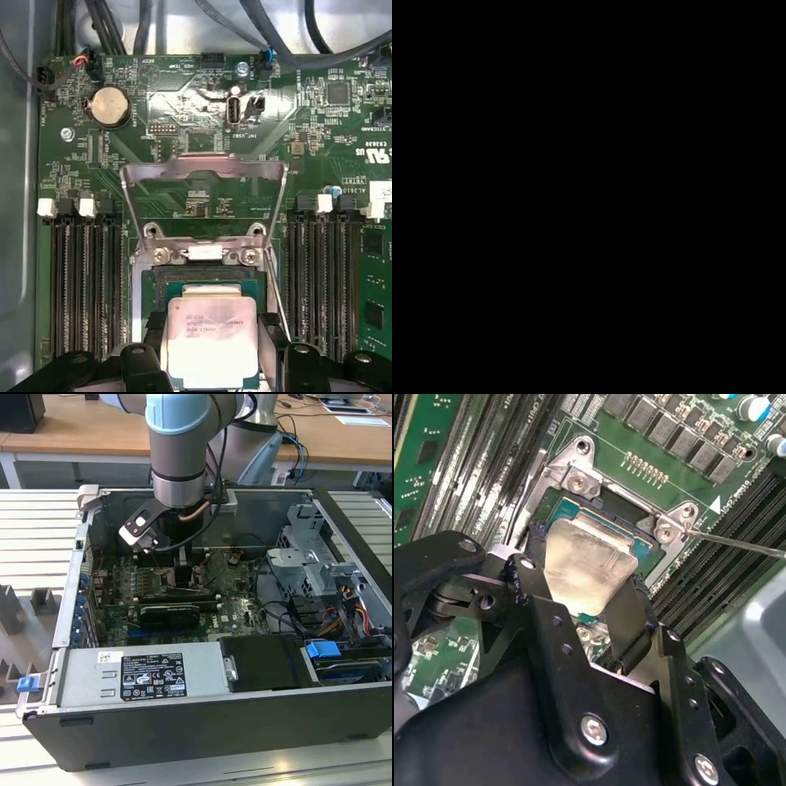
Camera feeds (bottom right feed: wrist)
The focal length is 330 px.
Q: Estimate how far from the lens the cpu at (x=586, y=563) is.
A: Around 14.7cm.
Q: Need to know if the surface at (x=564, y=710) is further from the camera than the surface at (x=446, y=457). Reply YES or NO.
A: NO.
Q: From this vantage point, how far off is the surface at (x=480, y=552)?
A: Around 10.3cm.
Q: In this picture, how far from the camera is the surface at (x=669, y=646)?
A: Around 11.5cm.
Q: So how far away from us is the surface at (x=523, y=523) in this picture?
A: Around 15.0cm.
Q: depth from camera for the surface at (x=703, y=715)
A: Around 8.6cm.
